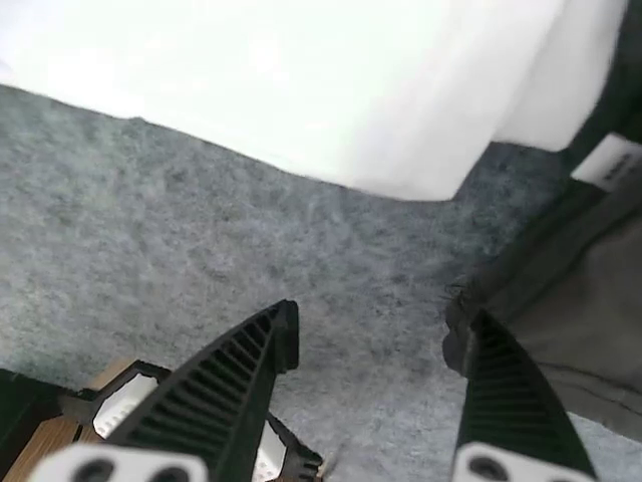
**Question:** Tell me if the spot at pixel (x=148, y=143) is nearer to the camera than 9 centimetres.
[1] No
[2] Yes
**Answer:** 1

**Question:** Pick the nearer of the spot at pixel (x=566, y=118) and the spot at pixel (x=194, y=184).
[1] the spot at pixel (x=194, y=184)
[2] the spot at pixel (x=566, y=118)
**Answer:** 2

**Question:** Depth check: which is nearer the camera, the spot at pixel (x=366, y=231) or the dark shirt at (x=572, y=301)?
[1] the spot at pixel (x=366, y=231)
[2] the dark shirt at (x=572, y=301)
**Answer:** 2

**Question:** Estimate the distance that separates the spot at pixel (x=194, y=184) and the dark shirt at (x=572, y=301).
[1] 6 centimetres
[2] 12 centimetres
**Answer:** 2

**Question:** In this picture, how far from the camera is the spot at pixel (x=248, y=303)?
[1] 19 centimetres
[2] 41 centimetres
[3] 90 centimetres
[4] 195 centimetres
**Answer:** 1

